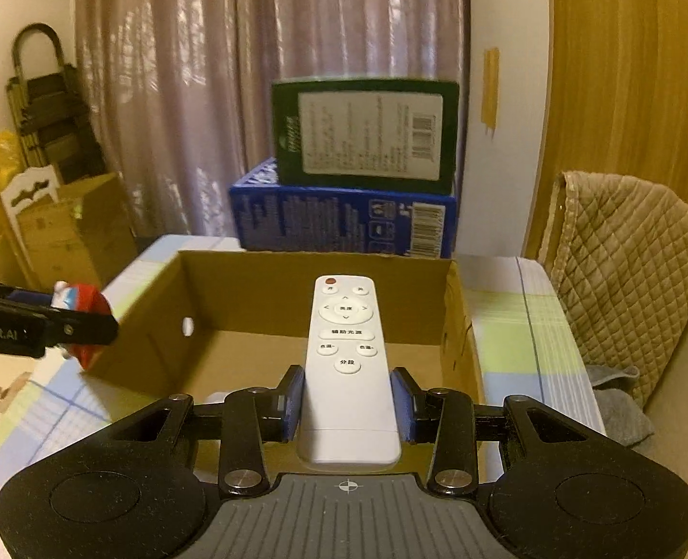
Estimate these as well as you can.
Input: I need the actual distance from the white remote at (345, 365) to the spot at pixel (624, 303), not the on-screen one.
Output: 67.4 cm
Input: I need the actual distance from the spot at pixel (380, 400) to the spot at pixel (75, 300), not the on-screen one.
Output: 17.9 cm
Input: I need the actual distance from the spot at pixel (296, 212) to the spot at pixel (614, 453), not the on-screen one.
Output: 40.9 cm
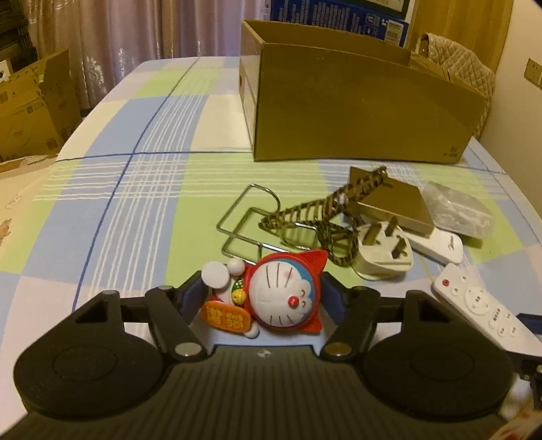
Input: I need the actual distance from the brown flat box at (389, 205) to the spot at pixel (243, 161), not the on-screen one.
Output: 15.7 cm
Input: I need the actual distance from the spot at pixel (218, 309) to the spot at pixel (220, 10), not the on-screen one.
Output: 146.8 cm
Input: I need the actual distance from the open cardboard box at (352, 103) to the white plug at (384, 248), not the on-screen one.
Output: 14.8 cm
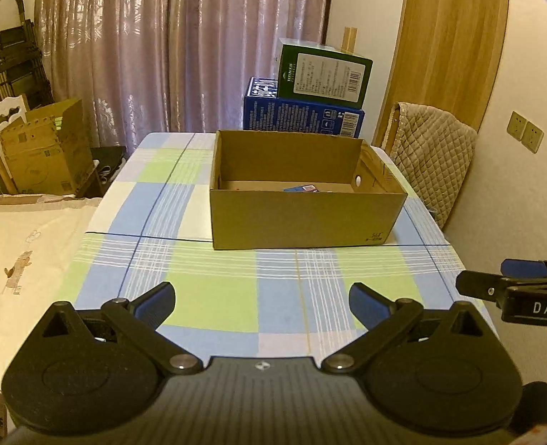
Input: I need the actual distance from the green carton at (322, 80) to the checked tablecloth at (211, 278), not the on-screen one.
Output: 46.3 cm
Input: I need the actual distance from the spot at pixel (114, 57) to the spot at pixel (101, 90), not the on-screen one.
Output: 23.7 cm
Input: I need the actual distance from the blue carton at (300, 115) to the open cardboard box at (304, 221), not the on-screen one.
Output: 27.8 cm
